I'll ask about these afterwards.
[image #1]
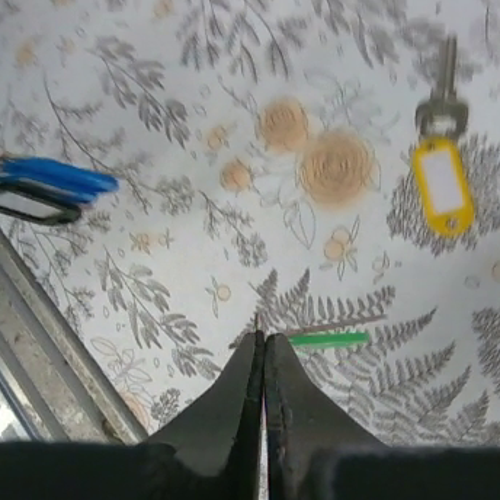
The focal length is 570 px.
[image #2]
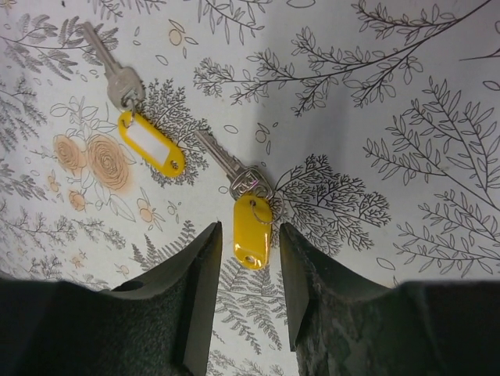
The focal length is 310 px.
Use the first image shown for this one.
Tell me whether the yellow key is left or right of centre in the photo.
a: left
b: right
b
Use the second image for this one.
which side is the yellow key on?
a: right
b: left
b
